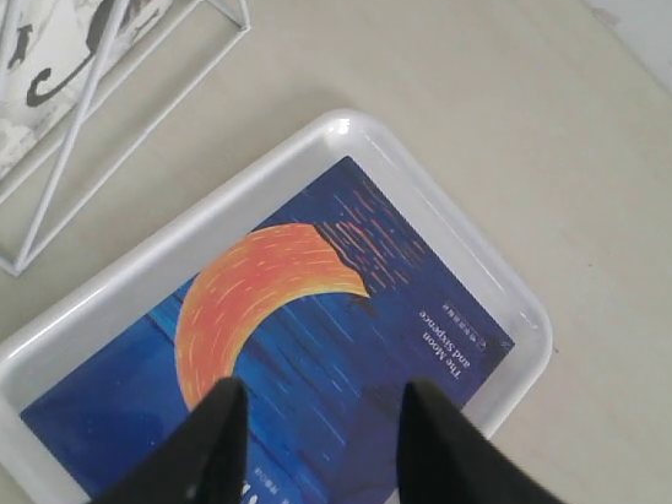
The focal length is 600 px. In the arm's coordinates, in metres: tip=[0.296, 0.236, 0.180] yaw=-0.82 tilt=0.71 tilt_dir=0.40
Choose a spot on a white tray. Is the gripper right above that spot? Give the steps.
White tray: pixel (52, 346)
Where the gripper would land: (208, 437)
Offset right in the picture ≈ -0.074 m
Offset up in the picture ≈ 0.038 m
Picture right, in the arm's axes = (cos(yaw), sin(yaw)) = (cos(-0.82), sin(-0.82)) = (0.682, -0.731)
Picture up, in the arm's axes = (-sin(yaw), cos(yaw)) = (0.731, 0.682)
Move = offset right · picture right + offset up · picture up = -0.074 · (0.682, -0.731) + 0.038 · (0.731, 0.682) = (-0.023, 0.080) m
Target = tip + move = (0.296, 0.236) + (-0.023, 0.080) = (0.273, 0.316) m
Length of the move = √((-0.023)² + 0.080²) = 0.083 m
Lined up (within 0.02 m)? 0.083 ≥ 0.02, so no
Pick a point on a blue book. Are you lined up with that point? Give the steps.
Blue book: pixel (331, 307)
Where the gripper would land: (208, 437)
Offset right in the picture ≈ 0.057 m
Offset up in the picture ≈ 0.067 m
Picture right, in the arm's axes = (cos(yaw), sin(yaw)) = (cos(-0.82), sin(-0.82)) = (0.682, -0.731)
Picture up, in the arm's axes = (-sin(yaw), cos(yaw)) = (0.731, 0.682)
Move = offset right · picture right + offset up · picture up = 0.057 · (0.682, -0.731) + 0.067 · (0.731, 0.682) = (0.088, 0.004) m
Target = tip + move = (0.296, 0.236) + (0.088, 0.004) = (0.384, 0.240) m
Length of the move = √(0.088² + 0.004²) = 0.088 m
Lined up (within 0.02 m)? 0.088 ≥ 0.02, so no
